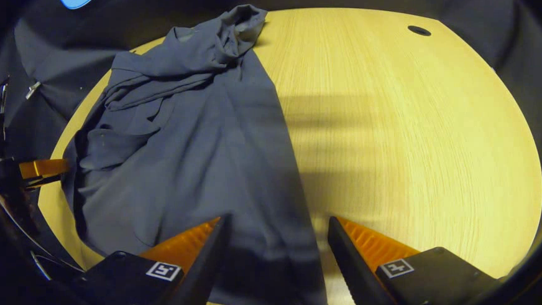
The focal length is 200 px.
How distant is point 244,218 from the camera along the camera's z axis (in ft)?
0.52

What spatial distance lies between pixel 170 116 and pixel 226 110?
0.09 m

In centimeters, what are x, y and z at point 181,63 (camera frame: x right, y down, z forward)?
(-13.9, -15.2, 25.5)

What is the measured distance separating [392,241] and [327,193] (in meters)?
0.08

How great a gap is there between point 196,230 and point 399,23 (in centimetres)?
54.0

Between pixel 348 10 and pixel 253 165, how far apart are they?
0.47m

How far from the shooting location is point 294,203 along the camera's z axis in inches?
6.26

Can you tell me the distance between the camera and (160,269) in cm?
6.7

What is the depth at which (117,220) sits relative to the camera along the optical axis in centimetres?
16.9

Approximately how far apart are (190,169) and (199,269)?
0.13 metres

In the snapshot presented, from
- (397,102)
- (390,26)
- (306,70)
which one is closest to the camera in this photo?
(397,102)

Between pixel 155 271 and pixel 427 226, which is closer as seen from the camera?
pixel 155 271

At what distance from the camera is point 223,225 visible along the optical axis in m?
0.14

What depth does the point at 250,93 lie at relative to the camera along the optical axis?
23.2 centimetres

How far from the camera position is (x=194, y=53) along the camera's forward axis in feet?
0.83

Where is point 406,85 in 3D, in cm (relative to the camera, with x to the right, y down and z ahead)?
(17.6, -9.5, 20.2)

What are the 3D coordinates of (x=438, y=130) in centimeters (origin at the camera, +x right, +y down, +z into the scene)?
(18.6, -2.3, 16.3)

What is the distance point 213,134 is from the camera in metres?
0.21

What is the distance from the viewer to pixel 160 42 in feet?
1.56

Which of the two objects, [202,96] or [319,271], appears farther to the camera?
[202,96]

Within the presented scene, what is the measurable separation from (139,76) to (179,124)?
0.748 feet

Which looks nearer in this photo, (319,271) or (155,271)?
(155,271)

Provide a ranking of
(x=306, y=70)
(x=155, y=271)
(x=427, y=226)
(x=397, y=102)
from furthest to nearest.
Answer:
(x=306, y=70) → (x=397, y=102) → (x=427, y=226) → (x=155, y=271)
